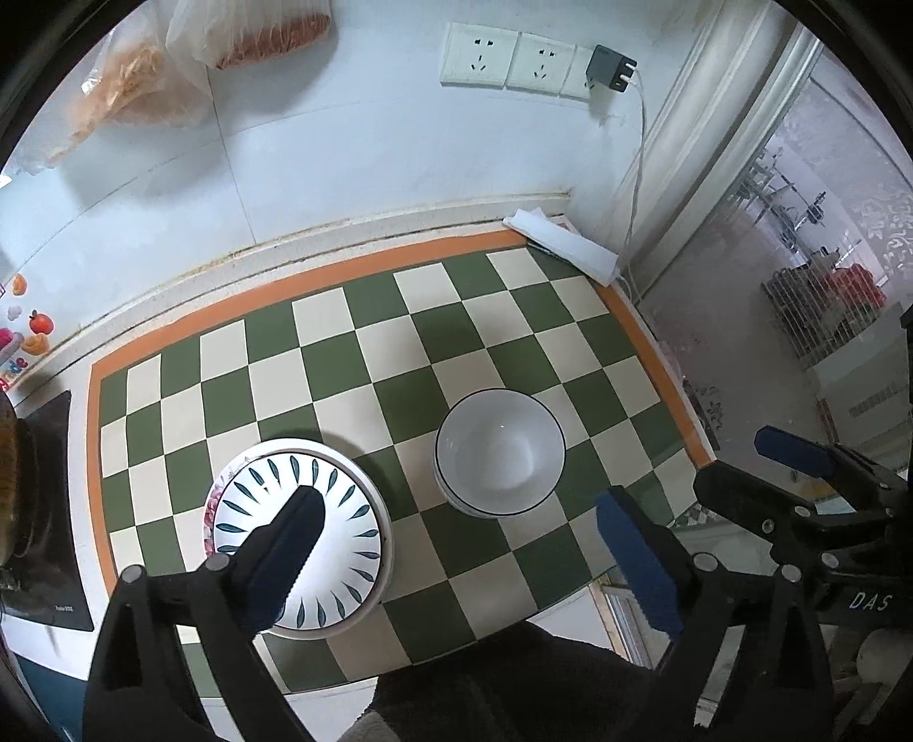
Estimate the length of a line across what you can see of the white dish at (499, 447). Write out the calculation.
Actual span ≈ 11.6 cm
Edge pixels: (498, 517), (501, 388)
Span in pixels = sqrt((501 - 498)^2 + (517 - 388)^2) = 129 px
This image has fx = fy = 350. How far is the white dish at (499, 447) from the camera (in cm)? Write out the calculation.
Distance from the camera = focal length * actual span / span in pixels = 350 * 11.6 / 129 = 31.5 cm
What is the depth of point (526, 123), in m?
0.41
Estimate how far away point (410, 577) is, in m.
0.33
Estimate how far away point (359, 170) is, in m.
0.40
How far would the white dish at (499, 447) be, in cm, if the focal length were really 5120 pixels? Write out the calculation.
Distance from the camera = focal length * actual span / span in pixels = 5120 * 11.6 / 129 = 460.4 cm
